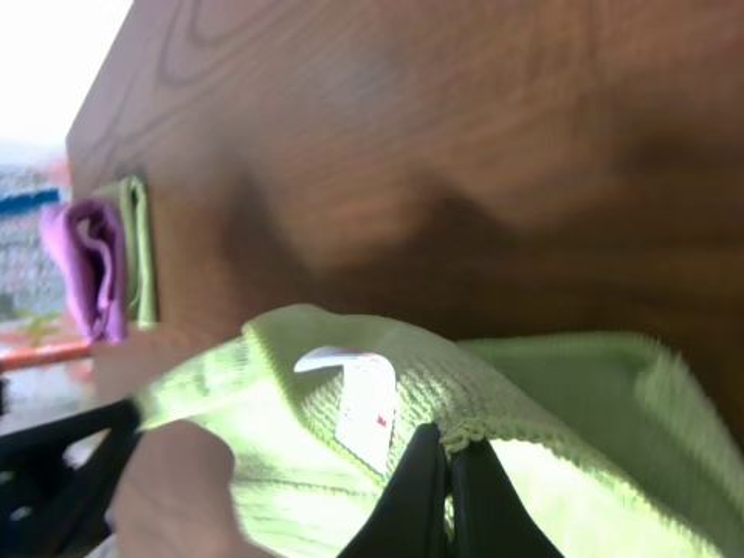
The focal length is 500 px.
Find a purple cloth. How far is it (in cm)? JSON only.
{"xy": [82, 237], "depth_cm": 49.2}
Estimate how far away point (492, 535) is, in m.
0.056
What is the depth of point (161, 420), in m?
0.261
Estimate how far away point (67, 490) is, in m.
0.251
